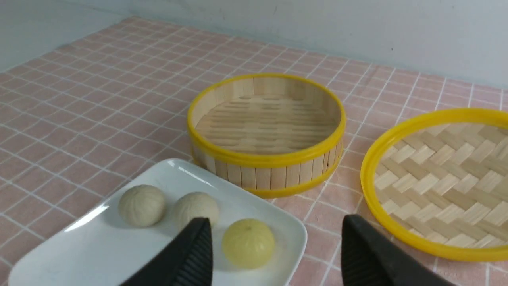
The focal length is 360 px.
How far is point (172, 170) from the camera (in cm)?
48.1
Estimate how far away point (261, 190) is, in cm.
44.9
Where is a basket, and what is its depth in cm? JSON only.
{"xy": [267, 118], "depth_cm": 55.0}
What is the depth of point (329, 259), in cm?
38.2
